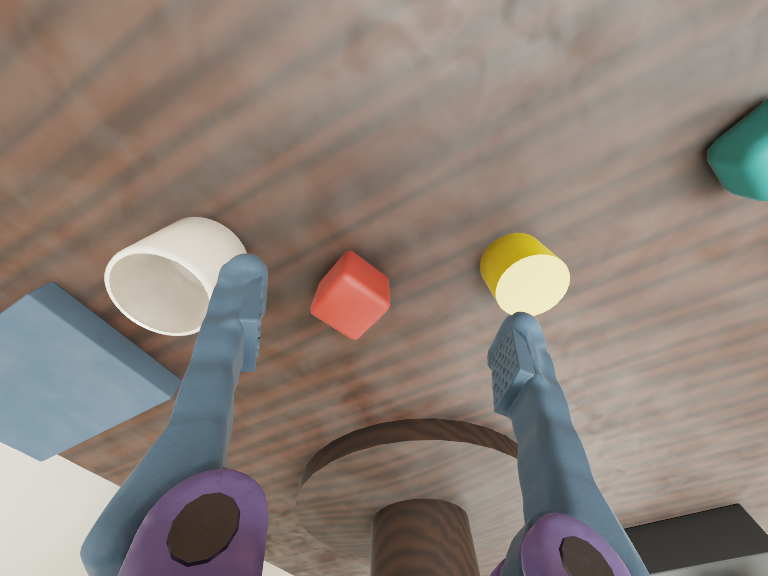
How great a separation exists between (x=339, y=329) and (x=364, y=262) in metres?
0.052

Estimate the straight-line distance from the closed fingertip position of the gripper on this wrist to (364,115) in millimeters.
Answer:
125

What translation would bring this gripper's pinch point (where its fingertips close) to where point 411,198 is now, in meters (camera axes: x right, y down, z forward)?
(0.018, -0.072, 0.074)

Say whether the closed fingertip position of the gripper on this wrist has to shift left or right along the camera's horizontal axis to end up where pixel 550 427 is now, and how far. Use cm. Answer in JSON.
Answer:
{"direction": "right", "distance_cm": 4.5}

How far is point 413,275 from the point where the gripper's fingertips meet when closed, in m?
0.109

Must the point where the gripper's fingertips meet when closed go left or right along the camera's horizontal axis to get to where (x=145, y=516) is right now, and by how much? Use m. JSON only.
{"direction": "left", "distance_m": 0.038}

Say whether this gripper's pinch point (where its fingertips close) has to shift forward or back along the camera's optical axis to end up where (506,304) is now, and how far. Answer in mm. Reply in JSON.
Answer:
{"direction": "forward", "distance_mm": 74}

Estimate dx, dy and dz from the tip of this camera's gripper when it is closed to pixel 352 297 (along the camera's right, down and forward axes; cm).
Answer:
(-2.2, -0.4, 6.5)

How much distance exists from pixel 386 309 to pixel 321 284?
54 millimetres

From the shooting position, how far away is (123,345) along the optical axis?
0.263 meters

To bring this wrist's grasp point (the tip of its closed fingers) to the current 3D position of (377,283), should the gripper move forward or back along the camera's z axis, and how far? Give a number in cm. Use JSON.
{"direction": "forward", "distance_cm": 8.0}

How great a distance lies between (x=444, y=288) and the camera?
0.247m

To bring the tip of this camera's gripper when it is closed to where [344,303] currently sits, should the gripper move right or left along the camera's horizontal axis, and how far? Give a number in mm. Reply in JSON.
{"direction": "left", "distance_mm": 27}

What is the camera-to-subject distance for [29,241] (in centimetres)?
22.3

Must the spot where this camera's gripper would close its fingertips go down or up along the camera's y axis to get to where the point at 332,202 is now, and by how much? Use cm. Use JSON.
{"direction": "up", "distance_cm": 6.9}

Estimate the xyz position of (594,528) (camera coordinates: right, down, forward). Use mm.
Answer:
(43, 49, 62)

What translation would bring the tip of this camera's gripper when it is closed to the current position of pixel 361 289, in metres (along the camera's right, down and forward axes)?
(-0.015, -0.009, 0.063)

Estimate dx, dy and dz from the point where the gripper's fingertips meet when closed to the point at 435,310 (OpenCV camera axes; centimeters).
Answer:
(4.3, 0.9, 12.3)

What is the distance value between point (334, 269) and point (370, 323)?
47mm

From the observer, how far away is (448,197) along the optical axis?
21.0 centimetres
